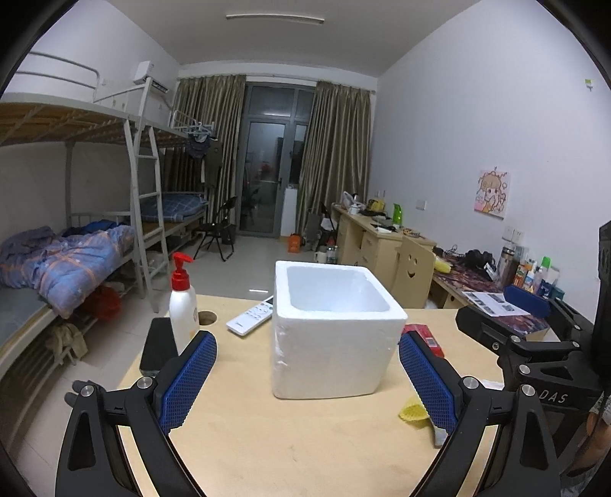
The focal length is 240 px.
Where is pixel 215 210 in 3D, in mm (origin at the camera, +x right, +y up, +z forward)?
(-1441, 870, 3444)

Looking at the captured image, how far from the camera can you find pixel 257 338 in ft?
1.481

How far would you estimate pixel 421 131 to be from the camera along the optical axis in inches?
76.77

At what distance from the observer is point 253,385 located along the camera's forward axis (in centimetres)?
33.5

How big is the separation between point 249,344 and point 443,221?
1836 millimetres

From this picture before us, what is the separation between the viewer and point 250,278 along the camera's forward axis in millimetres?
2408

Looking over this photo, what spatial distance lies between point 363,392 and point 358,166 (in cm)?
365.1

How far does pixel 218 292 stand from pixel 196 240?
159.1 cm

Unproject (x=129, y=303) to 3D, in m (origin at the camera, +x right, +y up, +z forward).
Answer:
(-1.479, -0.313, 1.535)

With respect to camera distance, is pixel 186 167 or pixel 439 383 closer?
pixel 439 383

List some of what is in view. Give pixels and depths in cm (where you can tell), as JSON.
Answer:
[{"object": "yellow foam net sleeve", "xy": [414, 411]}, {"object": "white remote", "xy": [252, 317], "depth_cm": 48.3}, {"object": "white foam box", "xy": [336, 329], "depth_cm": 27.4}, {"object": "black phone", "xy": [159, 346], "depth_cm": 35.2}, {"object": "wooden table", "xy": [286, 440], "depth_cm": 25.1}]

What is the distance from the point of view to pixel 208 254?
2.866m

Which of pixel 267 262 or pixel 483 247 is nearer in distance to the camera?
pixel 483 247

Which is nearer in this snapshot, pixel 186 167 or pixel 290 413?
pixel 290 413

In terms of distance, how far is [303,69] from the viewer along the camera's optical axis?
9.224 ft

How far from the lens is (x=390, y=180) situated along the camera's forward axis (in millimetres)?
2708

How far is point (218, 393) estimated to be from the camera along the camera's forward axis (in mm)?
307

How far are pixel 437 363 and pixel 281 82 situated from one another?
163.17 inches
